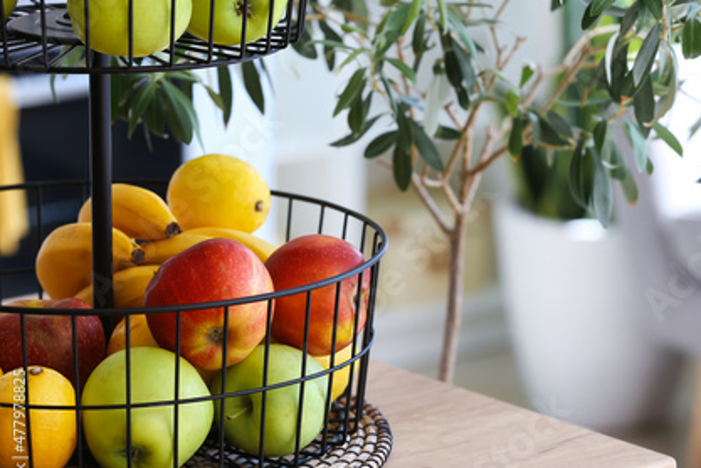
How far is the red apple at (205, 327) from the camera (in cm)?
131.8
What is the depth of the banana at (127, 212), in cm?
143.7
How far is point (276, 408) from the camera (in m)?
1.343
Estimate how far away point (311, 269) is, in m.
1.368
